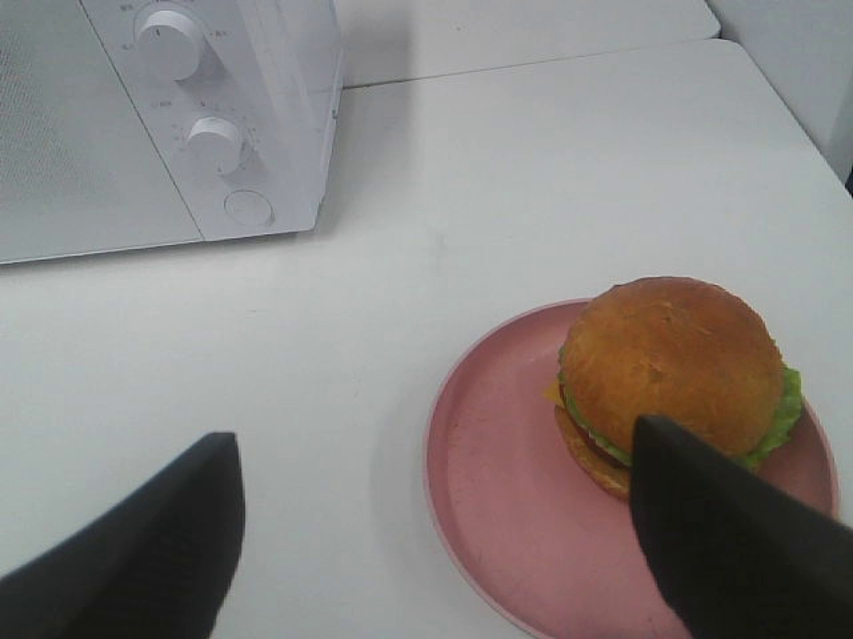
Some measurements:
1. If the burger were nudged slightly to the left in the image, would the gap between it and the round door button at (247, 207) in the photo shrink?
yes
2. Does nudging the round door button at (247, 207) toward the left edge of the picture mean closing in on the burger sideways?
no
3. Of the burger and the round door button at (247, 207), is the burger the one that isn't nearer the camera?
no
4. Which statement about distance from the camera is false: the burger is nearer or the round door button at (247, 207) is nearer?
the round door button is nearer
